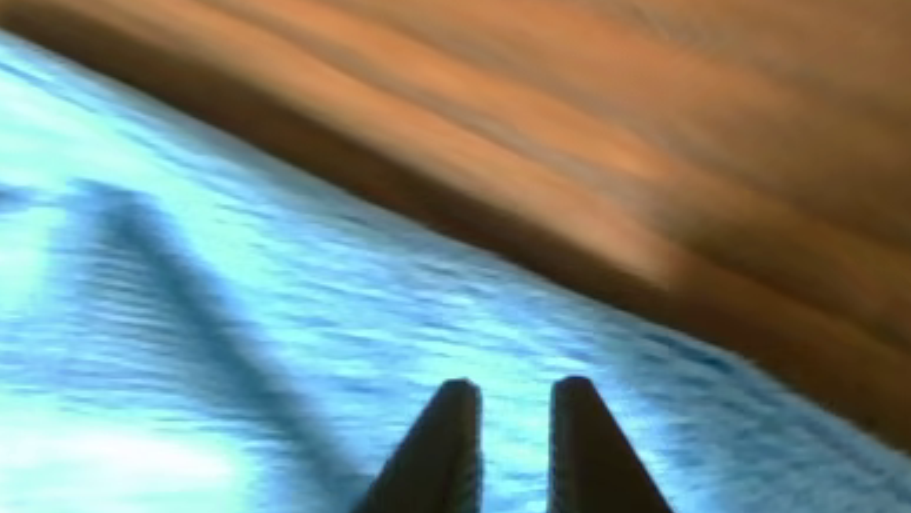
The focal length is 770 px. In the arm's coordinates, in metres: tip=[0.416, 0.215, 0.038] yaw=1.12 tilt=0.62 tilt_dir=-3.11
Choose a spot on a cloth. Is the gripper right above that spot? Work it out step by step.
Cloth: at (149, 335)
Where the gripper would land: (593, 378)
Error right in the picture ≈ -0.090 m
Error up in the picture ≈ 0.005 m
Picture right, in the arm's axes = (cos(yaw), sin(yaw)) = (cos(1.12), sin(1.12)) = (0.436, 0.900)
Picture up, in the arm's axes = (-sin(yaw), cos(yaw)) = (-0.900, 0.436)
Move = error right × picture right + error up × picture up = -0.090 × (0.436, 0.900) + 0.005 × (-0.900, 0.436) = (-0.044, -0.079) m
Target = tip + move = (0.416, 0.215) + (-0.044, -0.079) = (0.372, 0.136) m
Distance to move = √((-0.044)² + (-0.079)²) = 0.090 m
Lined up (within 0.02 m)? 0.090 ≥ 0.02, so no
